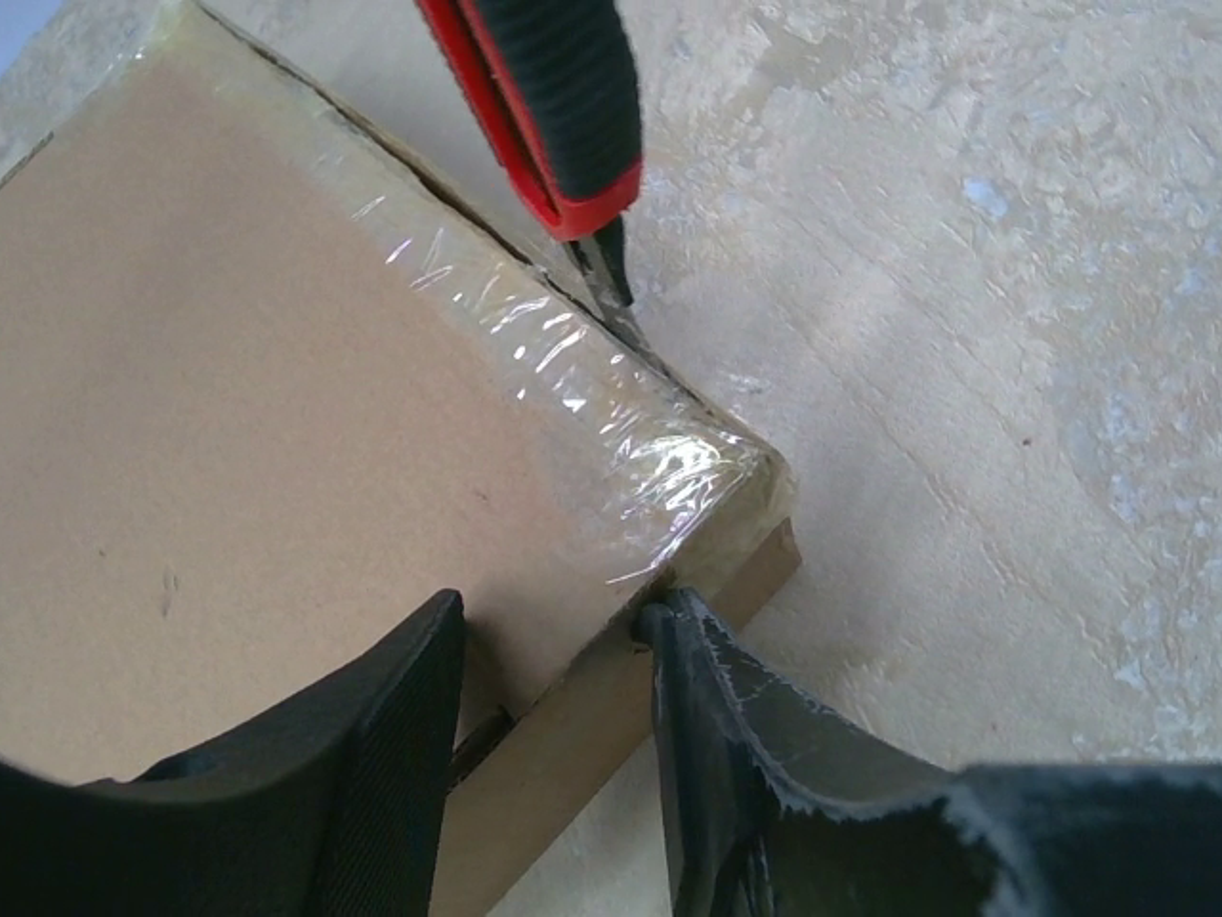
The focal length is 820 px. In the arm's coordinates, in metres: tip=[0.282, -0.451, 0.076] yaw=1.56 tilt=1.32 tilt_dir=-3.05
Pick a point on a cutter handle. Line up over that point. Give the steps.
Cutter handle: at (537, 52)
Going straight down, the gripper lands at: (570, 600)
Error right in the picture ≈ 0.027 m (measured parallel to the ground, though from here the point appears left of the landing spot)
Error up in the picture ≈ 0.040 m
Picture right, in the arm's axes = (cos(yaw), sin(yaw)) = (cos(1.56), sin(1.56)) = (0.011, 1.000)
Picture up, in the arm's axes = (-sin(yaw), cos(yaw)) = (-1.000, 0.011)
Move = error right × picture right + error up × picture up = 0.027 × (0.011, 1.000) + 0.040 × (-1.000, 0.011) = (-0.040, 0.027) m
New position = tip + move = (0.282, -0.451) + (-0.040, 0.027) = (0.242, -0.424) m
Distance to move = √((-0.040)² + 0.027²) = 0.048 m
Lined up before moving (within 0.02 m)? 0.048 ≥ 0.02, so no
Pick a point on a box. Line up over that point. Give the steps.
Box: at (216, 411)
Going straight down, the gripper lands at: (570, 600)
Error right in the picture ≈ -0.084 m
Error up in the picture ≈ 0.050 m
Picture right, in the arm's axes = (cos(yaw), sin(yaw)) = (cos(1.56), sin(1.56)) = (0.011, 1.000)
Picture up, in the arm's axes = (-sin(yaw), cos(yaw)) = (-1.000, 0.011)
Move = error right × picture right + error up × picture up = -0.084 × (0.011, 1.000) + 0.050 × (-1.000, 0.011) = (-0.051, -0.083) m
New position = tip + move = (0.282, -0.451) + (-0.051, -0.083) = (0.231, -0.534) m
Distance to move = √((-0.051)² + (-0.083)²) = 0.097 m
Lined up before moving (within 0.02 m)? 0.097 ≥ 0.02, so no
